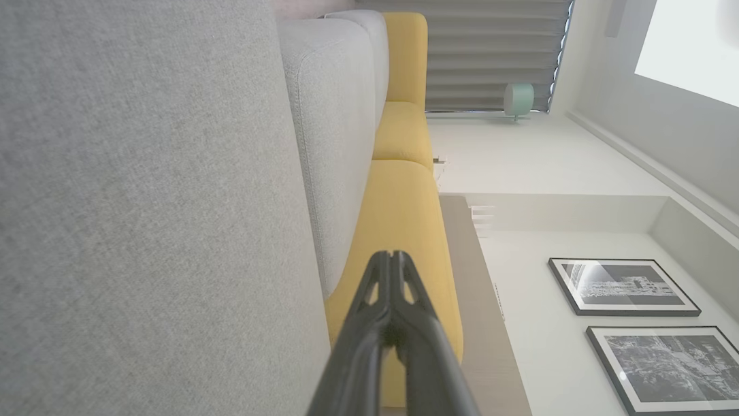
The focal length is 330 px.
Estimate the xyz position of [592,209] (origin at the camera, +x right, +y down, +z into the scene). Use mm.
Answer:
(1409, 5, 2016)

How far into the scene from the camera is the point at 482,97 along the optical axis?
3625 mm

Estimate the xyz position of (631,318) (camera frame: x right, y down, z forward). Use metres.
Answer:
(1.228, 0.515, 1.434)

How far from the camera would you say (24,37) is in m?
0.12

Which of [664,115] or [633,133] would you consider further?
[633,133]

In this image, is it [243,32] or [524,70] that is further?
[524,70]

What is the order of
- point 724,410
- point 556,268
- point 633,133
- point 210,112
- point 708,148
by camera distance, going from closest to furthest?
point 210,112 → point 724,410 → point 556,268 → point 708,148 → point 633,133

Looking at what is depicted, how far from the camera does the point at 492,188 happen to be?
2069 millimetres

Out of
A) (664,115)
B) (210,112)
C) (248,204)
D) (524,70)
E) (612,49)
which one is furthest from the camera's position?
(524,70)

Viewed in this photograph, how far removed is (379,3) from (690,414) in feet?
12.06

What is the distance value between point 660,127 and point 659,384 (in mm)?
2019

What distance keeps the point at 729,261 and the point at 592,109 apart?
7.030 ft

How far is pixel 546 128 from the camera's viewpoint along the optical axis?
314.0cm

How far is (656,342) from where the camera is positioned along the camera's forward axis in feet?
4.28

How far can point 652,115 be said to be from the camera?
2.41m

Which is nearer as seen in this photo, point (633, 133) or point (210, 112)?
point (210, 112)

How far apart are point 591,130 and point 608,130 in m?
0.14

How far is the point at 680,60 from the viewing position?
2.12 metres

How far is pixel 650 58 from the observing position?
2397mm

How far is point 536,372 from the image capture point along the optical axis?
1.25 m

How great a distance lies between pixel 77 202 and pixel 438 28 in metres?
3.75

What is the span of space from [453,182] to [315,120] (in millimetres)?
1681

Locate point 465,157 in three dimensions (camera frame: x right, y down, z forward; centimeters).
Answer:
(72.7, -38.2, 252.4)
